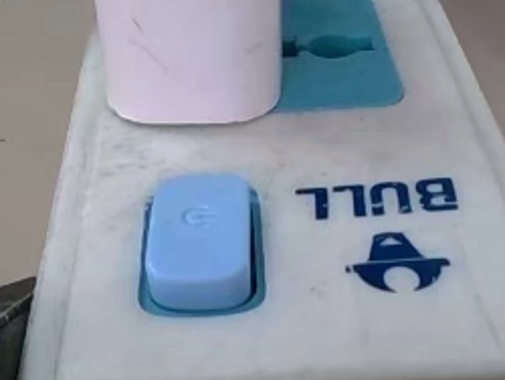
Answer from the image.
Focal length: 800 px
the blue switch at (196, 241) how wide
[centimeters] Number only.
1.1

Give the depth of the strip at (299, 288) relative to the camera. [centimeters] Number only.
7.9

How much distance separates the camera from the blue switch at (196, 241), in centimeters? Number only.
8.0

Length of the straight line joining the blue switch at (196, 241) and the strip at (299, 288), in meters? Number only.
0.011

